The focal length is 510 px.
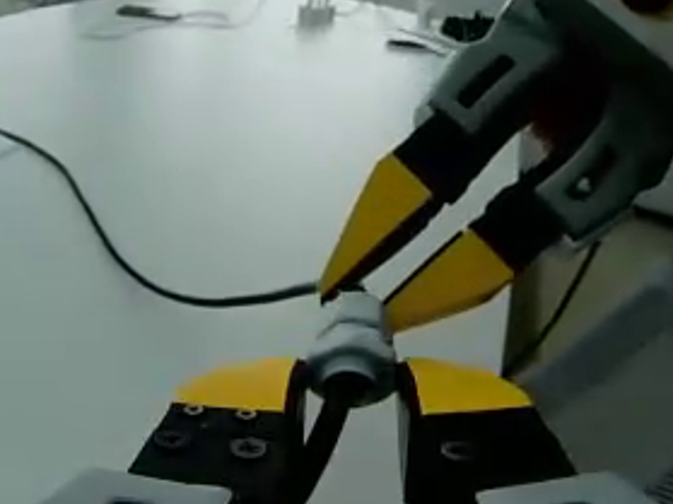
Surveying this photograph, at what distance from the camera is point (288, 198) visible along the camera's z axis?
564 mm

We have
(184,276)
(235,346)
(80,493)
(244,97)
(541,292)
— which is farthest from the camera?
(541,292)

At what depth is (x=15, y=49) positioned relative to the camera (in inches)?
31.81

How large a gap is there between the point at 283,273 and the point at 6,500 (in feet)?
1.001

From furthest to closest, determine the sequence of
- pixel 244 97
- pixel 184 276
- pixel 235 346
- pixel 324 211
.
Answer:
pixel 244 97 → pixel 324 211 → pixel 184 276 → pixel 235 346

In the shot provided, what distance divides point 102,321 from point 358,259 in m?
0.284

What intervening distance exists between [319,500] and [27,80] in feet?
2.511

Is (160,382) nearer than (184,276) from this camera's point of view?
Yes

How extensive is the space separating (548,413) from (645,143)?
0.838 ft

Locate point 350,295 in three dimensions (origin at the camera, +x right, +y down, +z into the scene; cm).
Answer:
(0.4, 1.3, 15.2)

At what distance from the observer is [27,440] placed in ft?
0.883

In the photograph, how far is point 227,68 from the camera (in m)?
0.900

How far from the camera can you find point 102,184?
0.515 metres

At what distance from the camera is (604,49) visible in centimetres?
15.3

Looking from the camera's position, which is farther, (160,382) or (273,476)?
(160,382)

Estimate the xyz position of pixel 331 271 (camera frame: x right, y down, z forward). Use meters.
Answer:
(-0.002, 0.006, 0.164)

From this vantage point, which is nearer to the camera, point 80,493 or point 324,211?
point 80,493

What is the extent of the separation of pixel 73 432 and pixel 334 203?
0.377 m

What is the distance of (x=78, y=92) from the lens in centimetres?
69.3

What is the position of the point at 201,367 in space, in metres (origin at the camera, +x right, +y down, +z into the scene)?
(-0.096, 0.087, 0.357)

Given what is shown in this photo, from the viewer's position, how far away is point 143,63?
0.851m

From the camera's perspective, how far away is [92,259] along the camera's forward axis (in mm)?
421

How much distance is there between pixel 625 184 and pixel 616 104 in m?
0.030
